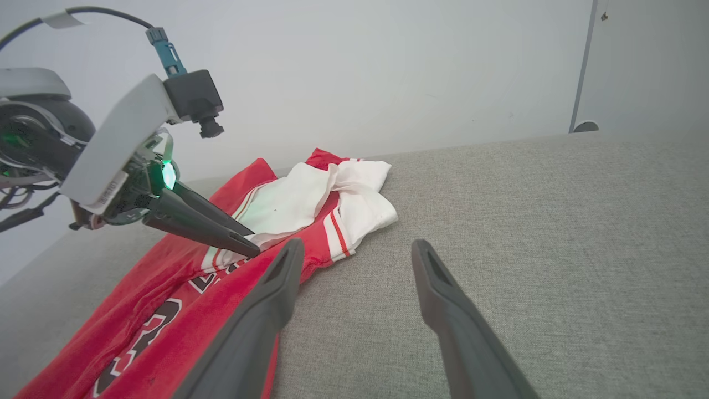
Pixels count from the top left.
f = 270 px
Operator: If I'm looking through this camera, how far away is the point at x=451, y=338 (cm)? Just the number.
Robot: 7.2
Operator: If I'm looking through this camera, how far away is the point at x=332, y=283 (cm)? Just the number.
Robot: 21.1
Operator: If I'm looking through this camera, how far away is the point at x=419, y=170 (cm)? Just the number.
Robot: 32.0
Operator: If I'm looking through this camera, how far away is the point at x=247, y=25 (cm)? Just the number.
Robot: 49.0
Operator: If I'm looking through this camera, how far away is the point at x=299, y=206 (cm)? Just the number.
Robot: 25.9
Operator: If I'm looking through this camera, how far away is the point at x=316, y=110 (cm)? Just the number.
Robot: 56.9
